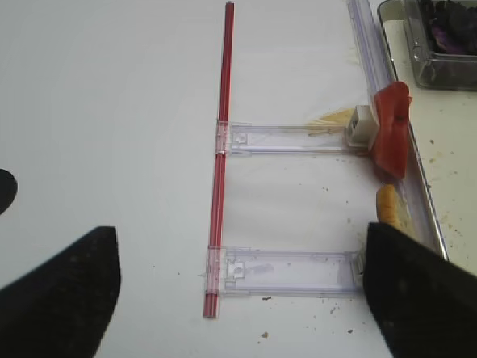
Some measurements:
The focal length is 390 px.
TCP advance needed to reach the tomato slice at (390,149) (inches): 9.0
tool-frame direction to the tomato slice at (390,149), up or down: down
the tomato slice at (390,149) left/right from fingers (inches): 5.3 right
